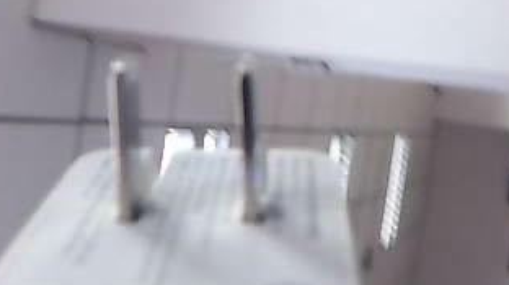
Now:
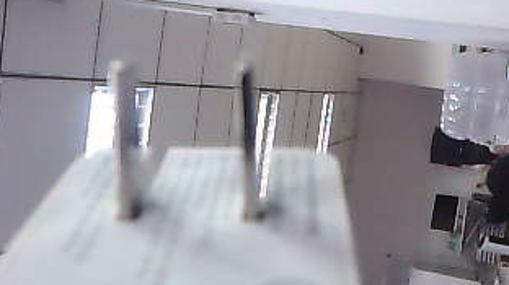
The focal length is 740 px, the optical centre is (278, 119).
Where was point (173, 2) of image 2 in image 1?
[248, 53]
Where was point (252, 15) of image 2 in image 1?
[326, 66]
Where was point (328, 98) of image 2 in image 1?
[401, 141]
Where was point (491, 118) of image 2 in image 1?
out of view
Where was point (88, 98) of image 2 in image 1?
[165, 143]
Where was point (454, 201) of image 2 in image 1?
out of view
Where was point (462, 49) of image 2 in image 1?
out of view
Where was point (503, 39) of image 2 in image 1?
out of view
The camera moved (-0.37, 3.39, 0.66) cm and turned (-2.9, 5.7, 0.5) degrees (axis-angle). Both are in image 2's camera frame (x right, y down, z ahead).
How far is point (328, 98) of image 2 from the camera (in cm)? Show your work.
In image 1: (401, 141)
Lens distortion: small
Corrected for the turn = (401, 141) rotated by (2.9, -5.7, -0.5) degrees = (326, 103)
Parallax in y = 103 - 98 = 5 px, too small to triangulate
Estimated depth ≈ 489.9 cm
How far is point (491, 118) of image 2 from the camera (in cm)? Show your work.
In image 1: out of view, so can't triangulate
Estimated depth ≈ 214.8 cm
